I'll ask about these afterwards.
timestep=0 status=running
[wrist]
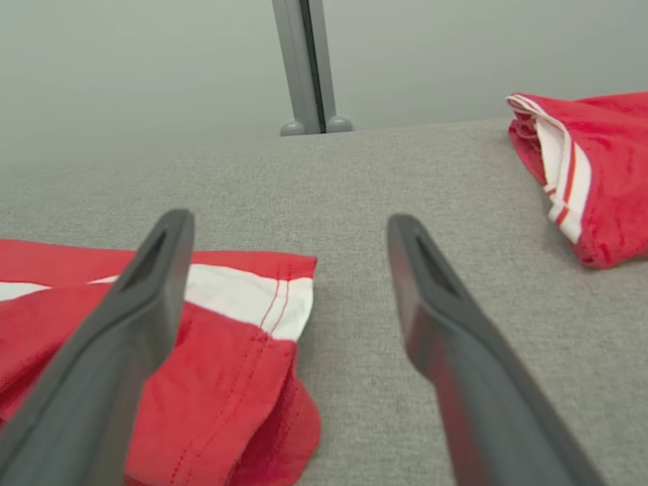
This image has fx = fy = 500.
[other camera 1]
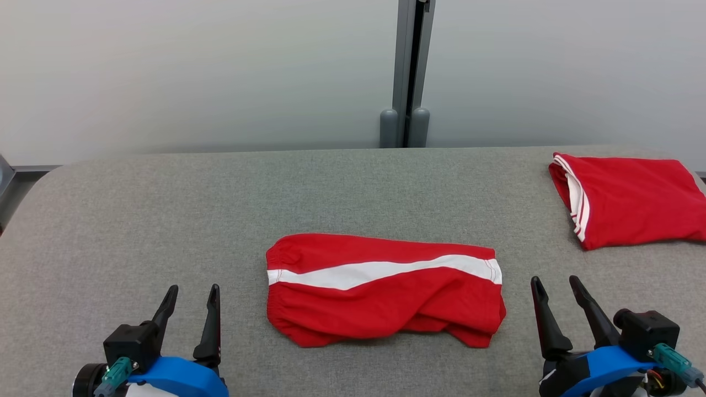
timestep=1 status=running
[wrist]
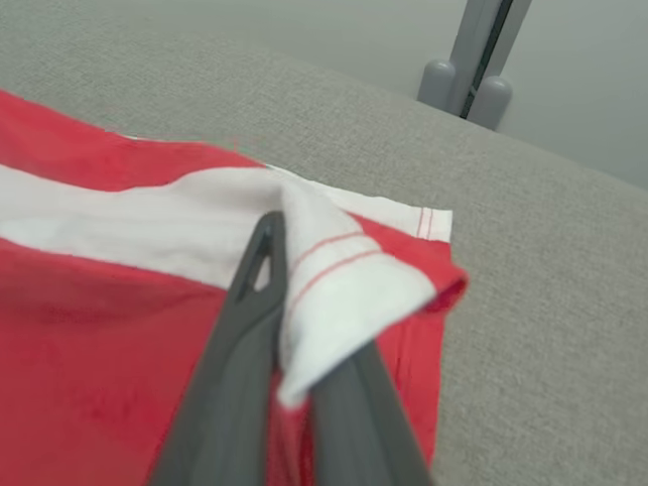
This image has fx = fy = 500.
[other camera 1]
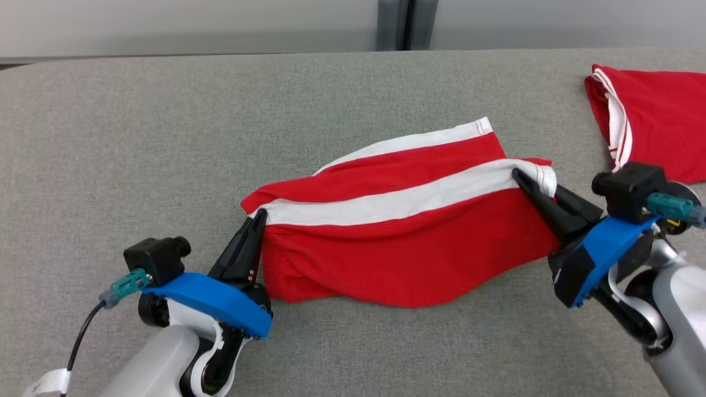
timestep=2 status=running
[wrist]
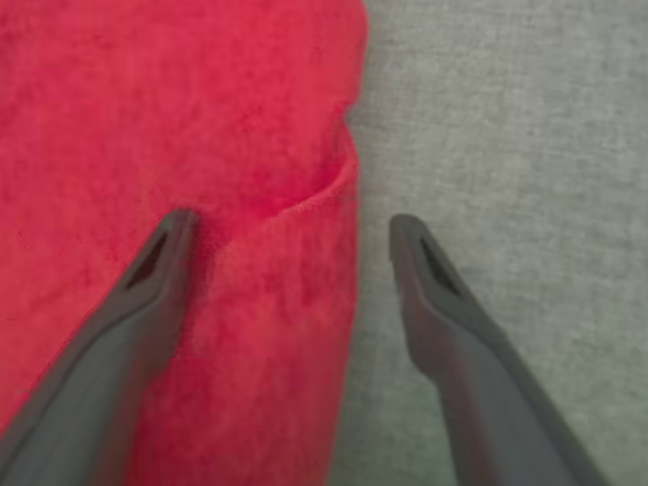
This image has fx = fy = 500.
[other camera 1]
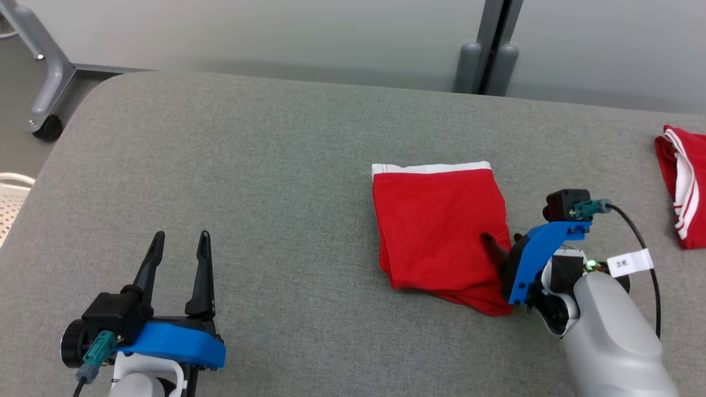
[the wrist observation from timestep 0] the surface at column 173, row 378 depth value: 19.5 cm
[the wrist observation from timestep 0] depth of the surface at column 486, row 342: 7.8 cm
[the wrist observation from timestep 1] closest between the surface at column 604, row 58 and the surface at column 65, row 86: The surface at column 65, row 86
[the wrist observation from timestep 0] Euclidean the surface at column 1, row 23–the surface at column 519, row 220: 77.1 cm
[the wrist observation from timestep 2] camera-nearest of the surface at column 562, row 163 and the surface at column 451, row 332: The surface at column 451, row 332
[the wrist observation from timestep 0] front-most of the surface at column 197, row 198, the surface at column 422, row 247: The surface at column 422, row 247
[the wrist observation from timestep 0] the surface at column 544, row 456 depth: 6.4 cm
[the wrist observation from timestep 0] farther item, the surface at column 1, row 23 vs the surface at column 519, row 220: The surface at column 1, row 23
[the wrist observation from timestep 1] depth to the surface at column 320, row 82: 37.7 cm
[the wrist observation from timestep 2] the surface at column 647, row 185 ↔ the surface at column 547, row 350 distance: 4.0 cm
